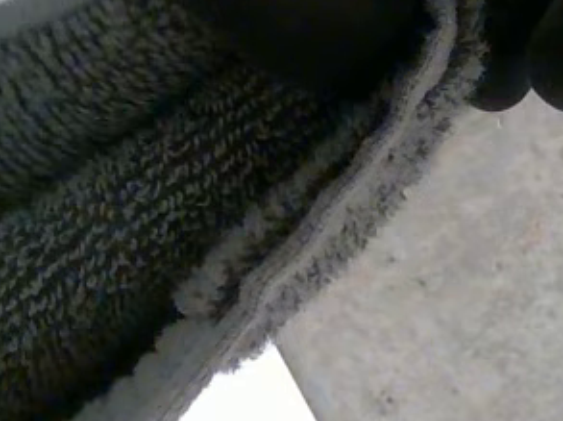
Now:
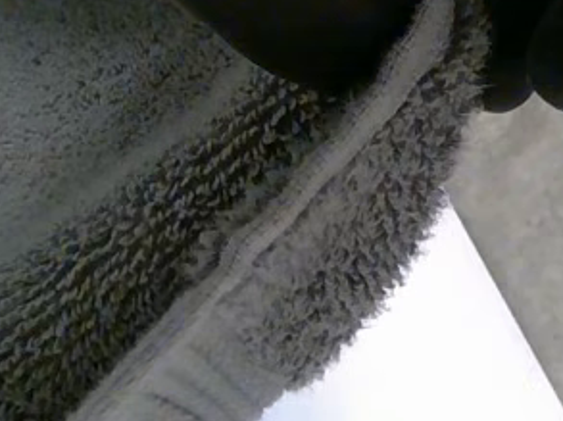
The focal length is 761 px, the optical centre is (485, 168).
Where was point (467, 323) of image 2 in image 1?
[260, 416]
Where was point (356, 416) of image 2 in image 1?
out of view
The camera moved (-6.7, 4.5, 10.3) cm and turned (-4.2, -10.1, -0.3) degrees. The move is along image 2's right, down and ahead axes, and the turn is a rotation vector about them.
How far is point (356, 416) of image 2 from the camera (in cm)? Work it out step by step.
In image 1: out of view, so can't triangulate
Depth by eye ≈ 49.6 cm
